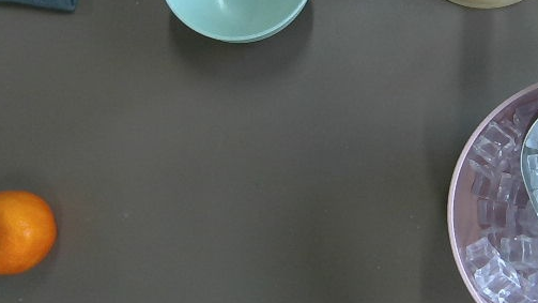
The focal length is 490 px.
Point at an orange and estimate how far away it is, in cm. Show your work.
Pixel: (13, 221)
Opposite edges: (14, 191), (14, 273)
Apparent span = 273 − 191 = 82 px
Actual span ≈ 6.9 cm
Distance = focal length × actual span / apparent span = 490 × 6.9 / 82 = 41.2 cm
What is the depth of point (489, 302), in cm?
35.6
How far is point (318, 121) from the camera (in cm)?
44.9
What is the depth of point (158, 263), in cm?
44.6
